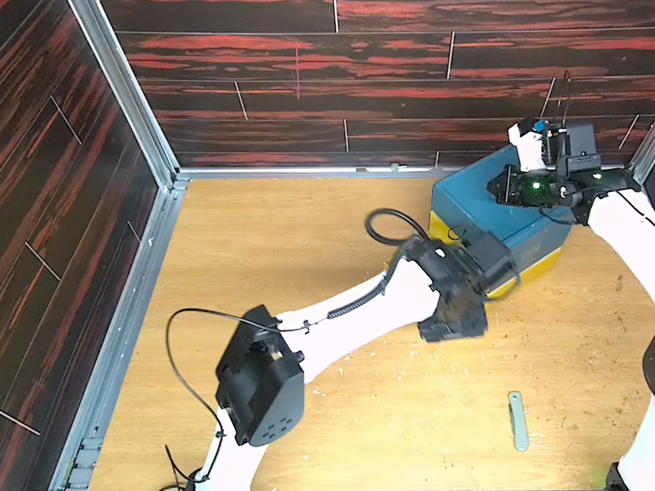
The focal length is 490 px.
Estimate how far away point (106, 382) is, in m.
0.928
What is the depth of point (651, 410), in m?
0.584
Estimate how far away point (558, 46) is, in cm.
98.7
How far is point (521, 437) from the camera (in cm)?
83.5
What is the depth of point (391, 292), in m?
0.550
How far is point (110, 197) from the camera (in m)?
1.021
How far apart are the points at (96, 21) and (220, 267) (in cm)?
52.9
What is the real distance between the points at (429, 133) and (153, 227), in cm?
70.2
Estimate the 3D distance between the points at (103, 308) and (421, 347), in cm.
64.2
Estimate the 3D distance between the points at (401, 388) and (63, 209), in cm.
68.1
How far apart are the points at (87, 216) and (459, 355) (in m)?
0.764
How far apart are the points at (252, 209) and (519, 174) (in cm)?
65.0
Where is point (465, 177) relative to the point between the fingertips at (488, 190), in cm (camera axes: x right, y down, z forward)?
-4.1, -2.5, 1.5
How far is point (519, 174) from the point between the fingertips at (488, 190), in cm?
10.6
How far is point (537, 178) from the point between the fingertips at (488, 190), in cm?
13.8
